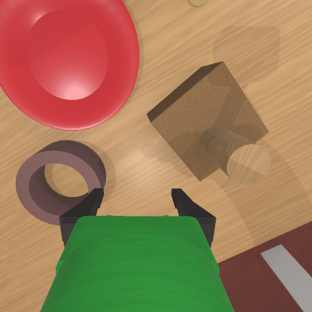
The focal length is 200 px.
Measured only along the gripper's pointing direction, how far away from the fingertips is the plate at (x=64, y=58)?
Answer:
0.116 m
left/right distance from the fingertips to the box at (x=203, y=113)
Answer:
0.068 m to the right
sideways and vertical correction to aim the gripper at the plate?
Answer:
0.091 m to the left and 0.119 m up
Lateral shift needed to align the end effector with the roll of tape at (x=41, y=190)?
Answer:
0.137 m to the left
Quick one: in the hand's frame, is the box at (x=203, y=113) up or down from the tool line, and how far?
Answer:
0.060 m up
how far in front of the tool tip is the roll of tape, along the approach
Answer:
0.098 m
